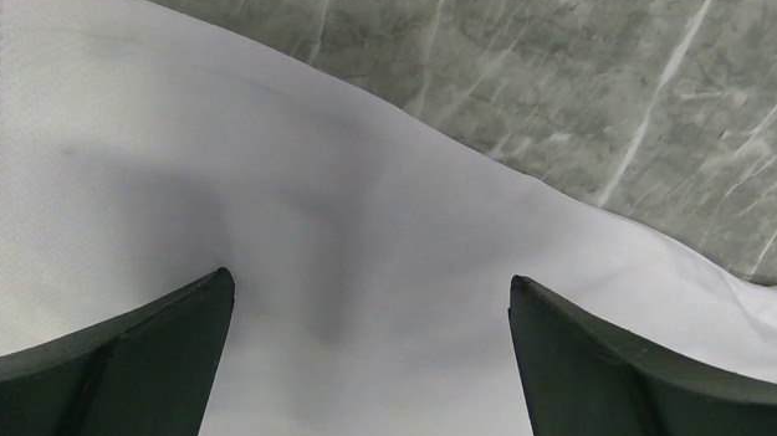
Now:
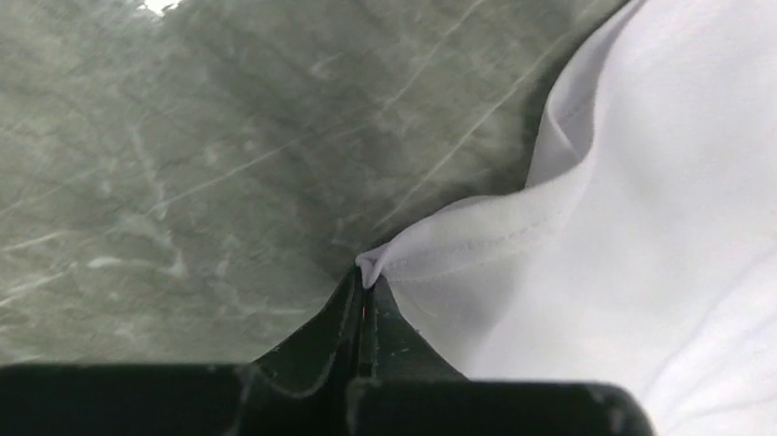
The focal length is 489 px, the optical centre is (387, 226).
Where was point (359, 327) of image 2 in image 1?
on the gripper
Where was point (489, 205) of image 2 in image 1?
out of view
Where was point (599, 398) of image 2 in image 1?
on the gripper
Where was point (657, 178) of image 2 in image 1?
out of view
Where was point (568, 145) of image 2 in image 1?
out of view
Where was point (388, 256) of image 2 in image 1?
out of view
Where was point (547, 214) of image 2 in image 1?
out of view
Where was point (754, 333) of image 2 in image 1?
out of view
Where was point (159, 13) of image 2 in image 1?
out of view
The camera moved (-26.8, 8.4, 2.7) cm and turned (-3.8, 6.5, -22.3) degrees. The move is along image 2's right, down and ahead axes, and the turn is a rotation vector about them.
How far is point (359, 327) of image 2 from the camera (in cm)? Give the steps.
In image 1: it moves with the camera, so can't triangulate
Depth ≈ 10.3 cm
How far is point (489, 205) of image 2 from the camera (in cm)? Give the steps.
In image 1: out of view, so can't triangulate
Depth ≈ 14.1 cm
